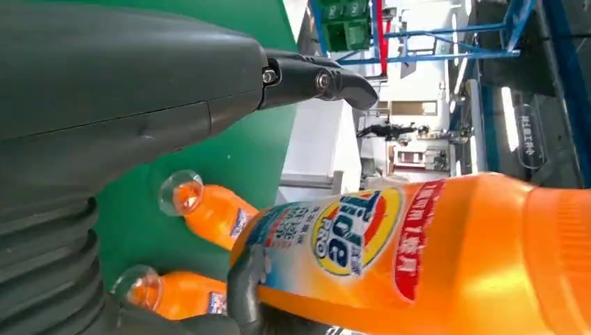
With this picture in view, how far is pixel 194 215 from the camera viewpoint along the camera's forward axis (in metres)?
0.404

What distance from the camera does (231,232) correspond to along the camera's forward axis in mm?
440
